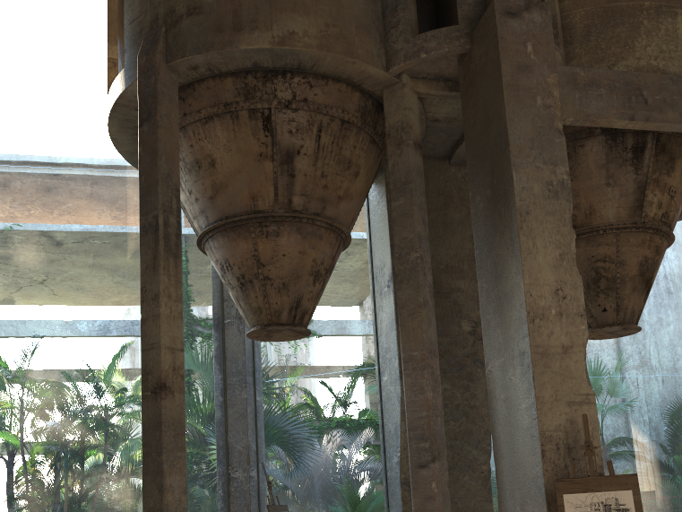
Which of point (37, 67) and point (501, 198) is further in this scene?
point (37, 67)

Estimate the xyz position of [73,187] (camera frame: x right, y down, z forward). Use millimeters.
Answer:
(-15641, -3886, 47530)

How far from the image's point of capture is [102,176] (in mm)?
47420

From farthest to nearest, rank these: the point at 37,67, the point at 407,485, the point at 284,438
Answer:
the point at 284,438 > the point at 37,67 > the point at 407,485

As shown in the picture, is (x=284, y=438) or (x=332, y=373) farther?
(x=332, y=373)

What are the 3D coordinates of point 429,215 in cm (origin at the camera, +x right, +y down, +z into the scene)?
(128, -57, 1158)

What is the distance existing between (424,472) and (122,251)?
4300 cm

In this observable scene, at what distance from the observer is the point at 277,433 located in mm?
41783

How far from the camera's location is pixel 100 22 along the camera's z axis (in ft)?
93.8

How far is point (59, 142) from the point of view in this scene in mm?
26849

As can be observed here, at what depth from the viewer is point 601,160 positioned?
1048 cm

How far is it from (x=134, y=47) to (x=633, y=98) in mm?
5856

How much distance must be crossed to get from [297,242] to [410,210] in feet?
4.70

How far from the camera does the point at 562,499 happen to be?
6603mm

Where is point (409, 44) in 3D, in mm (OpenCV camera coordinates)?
(777, -2367, 9386)

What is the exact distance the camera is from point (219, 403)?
39054 mm

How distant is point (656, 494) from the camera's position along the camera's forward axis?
51048mm

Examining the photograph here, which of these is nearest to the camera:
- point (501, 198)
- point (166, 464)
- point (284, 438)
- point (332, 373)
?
point (166, 464)

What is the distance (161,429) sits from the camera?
7726 mm

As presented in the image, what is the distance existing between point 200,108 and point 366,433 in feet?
128

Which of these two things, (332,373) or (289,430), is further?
(332,373)

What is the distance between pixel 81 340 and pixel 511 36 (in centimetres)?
2008

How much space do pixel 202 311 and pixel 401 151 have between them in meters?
53.8
